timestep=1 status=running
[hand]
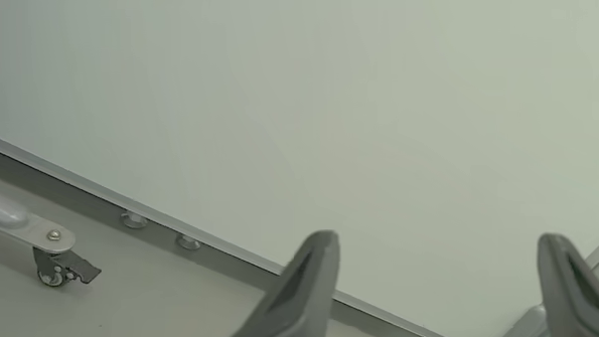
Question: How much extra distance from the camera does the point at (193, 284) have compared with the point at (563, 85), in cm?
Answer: 18.0

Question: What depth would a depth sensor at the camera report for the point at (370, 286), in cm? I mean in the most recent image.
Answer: 83.7

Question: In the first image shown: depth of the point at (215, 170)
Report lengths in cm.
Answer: 76.6

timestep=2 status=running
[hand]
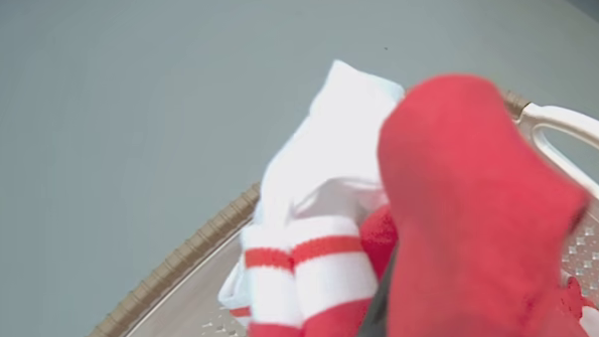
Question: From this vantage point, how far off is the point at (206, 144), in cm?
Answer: 46.9

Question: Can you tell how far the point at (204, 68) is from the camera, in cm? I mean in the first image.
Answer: 70.0

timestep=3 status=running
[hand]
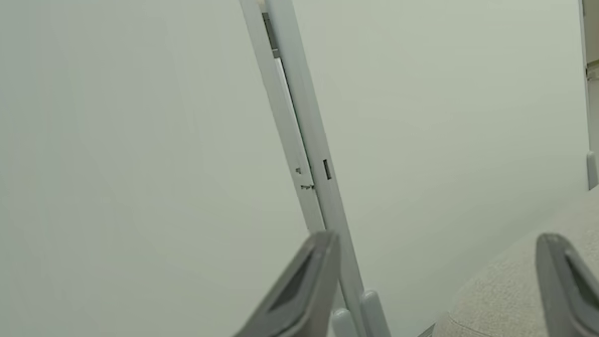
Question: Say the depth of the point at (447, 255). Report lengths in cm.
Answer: 102.1

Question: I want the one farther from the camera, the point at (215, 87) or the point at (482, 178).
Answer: point at (482, 178)

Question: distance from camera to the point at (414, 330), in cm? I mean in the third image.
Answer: 97.4

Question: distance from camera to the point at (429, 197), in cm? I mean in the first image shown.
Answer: 74.9

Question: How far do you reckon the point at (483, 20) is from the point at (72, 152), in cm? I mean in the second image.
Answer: 39.2

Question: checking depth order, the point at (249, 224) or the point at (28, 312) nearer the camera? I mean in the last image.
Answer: point at (28, 312)

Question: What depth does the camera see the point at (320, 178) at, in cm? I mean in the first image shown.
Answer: 75.4

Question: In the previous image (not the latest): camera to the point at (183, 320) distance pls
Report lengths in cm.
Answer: 25.8

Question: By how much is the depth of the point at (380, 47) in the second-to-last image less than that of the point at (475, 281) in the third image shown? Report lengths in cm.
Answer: 14.7

